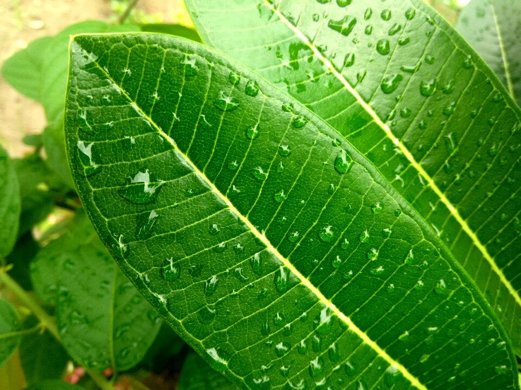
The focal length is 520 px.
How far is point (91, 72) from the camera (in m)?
0.10
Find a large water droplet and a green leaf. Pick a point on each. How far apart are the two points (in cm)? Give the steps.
Large water droplet: pixel (140, 188), depth ≈ 10.4 cm
Green leaf: pixel (93, 301), depth ≈ 17.0 cm
Offset in the image plane ≈ 4.8 cm
Depth offset = 17.0 − 10.4 = 6.6 cm
Total distance = √(offset in the image plane² + depth offset²) = √(4.8² + 6.6²) = 8.2 cm
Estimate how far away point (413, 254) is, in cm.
11.9
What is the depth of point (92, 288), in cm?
17.1
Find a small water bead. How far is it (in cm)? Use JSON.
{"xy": [86, 160], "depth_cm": 10.1}
